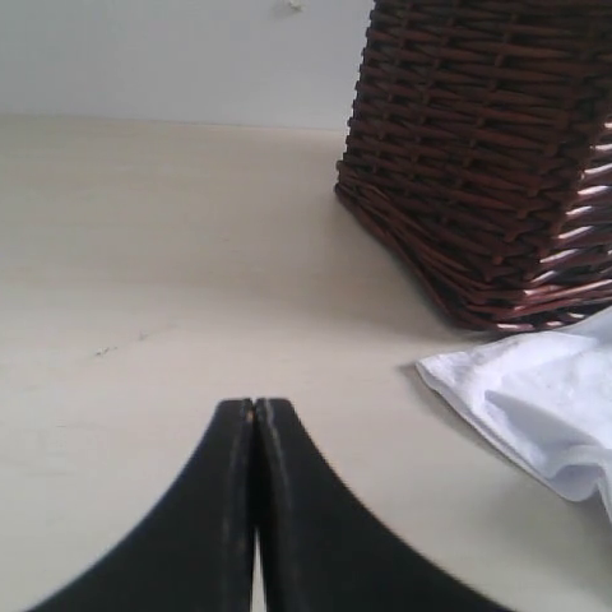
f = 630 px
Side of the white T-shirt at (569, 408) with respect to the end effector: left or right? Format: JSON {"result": "right"}
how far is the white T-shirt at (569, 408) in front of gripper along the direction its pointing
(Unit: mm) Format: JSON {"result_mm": 216}
